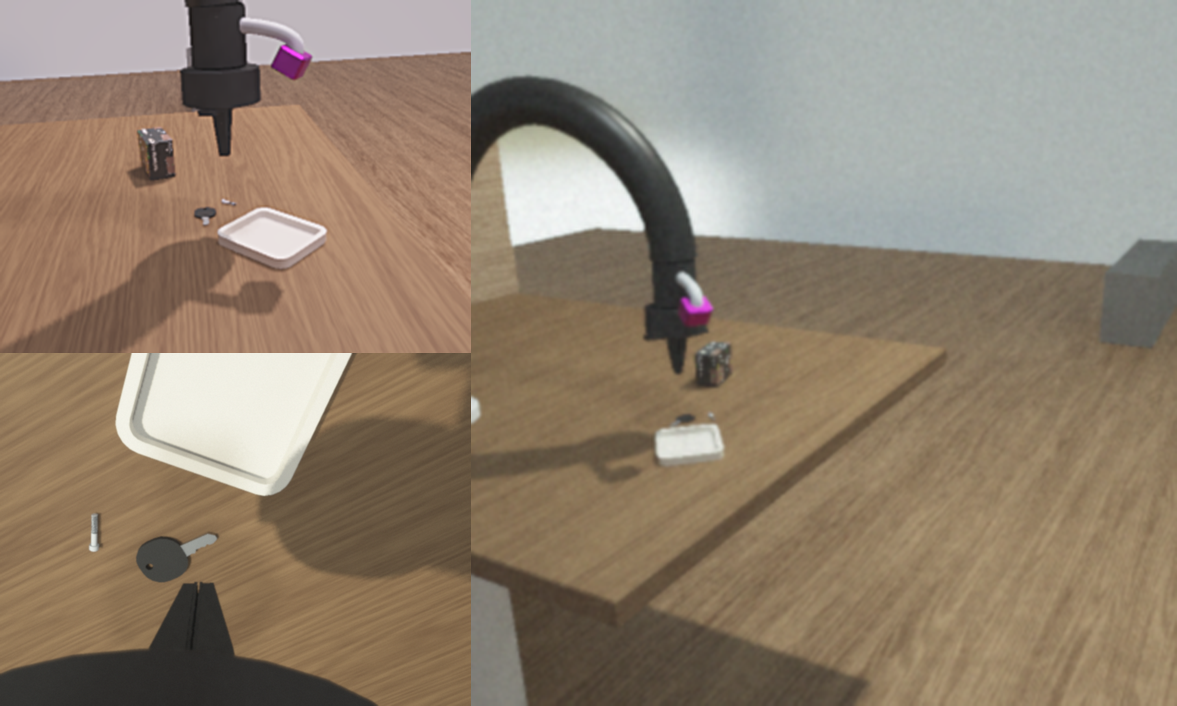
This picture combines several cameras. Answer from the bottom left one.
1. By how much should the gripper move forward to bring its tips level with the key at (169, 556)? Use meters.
0.078
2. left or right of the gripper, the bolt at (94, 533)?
left
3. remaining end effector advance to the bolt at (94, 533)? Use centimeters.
7.6
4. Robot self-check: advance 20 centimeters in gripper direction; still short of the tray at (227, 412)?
No
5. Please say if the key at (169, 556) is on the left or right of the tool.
left
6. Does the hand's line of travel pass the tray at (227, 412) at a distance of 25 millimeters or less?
No
